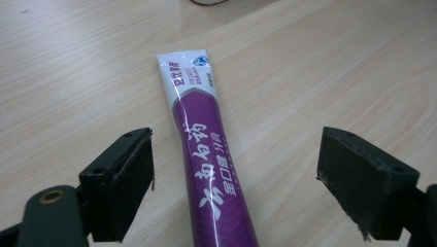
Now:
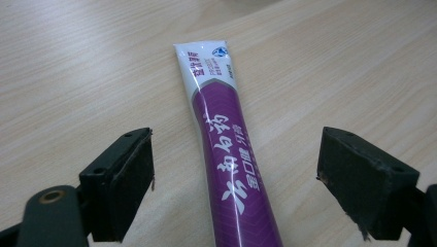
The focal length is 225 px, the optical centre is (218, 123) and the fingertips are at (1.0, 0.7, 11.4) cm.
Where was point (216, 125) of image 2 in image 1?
[195, 133]
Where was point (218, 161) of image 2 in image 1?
[196, 169]
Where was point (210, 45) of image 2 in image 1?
[191, 55]
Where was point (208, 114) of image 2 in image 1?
[188, 123]
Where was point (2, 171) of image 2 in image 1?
out of view
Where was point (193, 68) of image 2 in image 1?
[173, 78]
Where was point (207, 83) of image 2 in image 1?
[187, 93]
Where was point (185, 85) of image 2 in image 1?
[166, 95]
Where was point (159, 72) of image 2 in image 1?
[142, 82]
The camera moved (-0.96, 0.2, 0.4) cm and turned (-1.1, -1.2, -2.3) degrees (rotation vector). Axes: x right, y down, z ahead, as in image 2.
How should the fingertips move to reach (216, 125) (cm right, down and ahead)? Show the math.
Match in image 1: (195, 133)
Lens distortion: small
With the camera's turn undone = (195, 133) rotated by (1.1, 1.2, 2.3) degrees = (199, 128)
Disparity in x = 199 - 216 = -17 px
Pixels from centre = 199 - 218 = -19 px
Depth = (focal length * move right - pixels from centre * move ahead) / disparity = (225 * (-0.96) - (-19) * 0.4) / (-17) = (-216 - (-7.6)) / (-17) = -208.4 / (-17) = 12.3 cm
Right of the camera = (x - centre x) * depth / focal length = (216 - 218) * 12.3 / 225 = -0.1 cm
Down from the camera = (y - centre y) * depth / focal length = (125 - 123) * 12.3 / 225 = 0.1 cm
From the fingertips = (right, down, depth) - fingertips = (-0.1, 0.1, 12.3) - (1.0, 0.7, 11.4) = (-1.1, -0.6, 0.9) cm
If I closed now, would that point be between the fingertips? maybe
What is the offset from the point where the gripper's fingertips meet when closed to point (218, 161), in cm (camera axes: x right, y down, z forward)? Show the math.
Match in image 1: (196, 169)
Lens distortion: small
With the camera's turn undone = (196, 169) rotated by (1.1, 1.2, 2.3) degrees = (199, 164)
Disparity in x = 199 - 218 = -19 px
Pixels from centre = 199 - 218 = -19 px
Depth = (focal length * move right - pixels from centre * move ahead) / disparity = (225 * (-0.96) - (-19) * 0.4) / (-19) = (-216 - (-7.6)) / (-19) = -208.4 / (-19) = 11.0 cm
Right of the camera = (x - centre x) * depth / focal length = (218 - 218) * 11.0 / 225 = 0.0 cm
Down from the camera = (y - centre y) * depth / focal length = (161 - 123) * 11.0 / 225 = 1.9 cm
From the fingertips = (right, down, depth) - fingertips = (0.0, 1.9, 11.0) - (1.0, 0.7, 11.4) = (-1.0, 1.2, -0.4) cm
If I closed now, would that point be between the fingertips? yes
